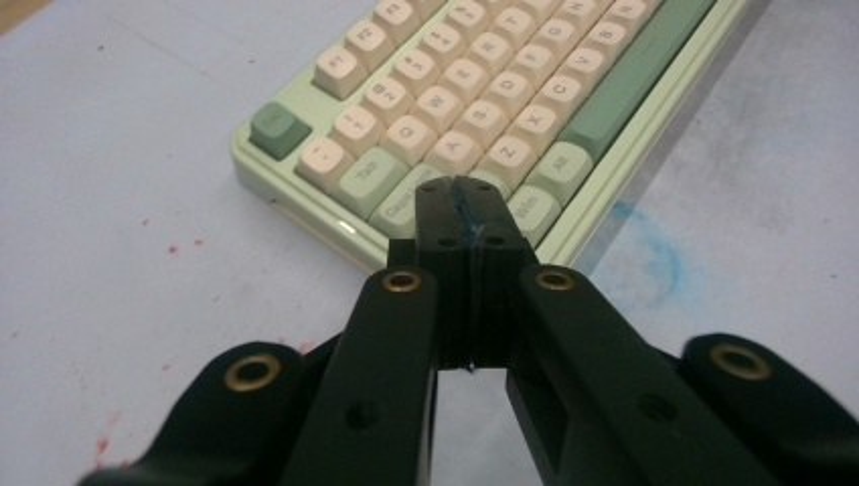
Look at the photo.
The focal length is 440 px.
The Ctrl key is approximately two centimetres in width.
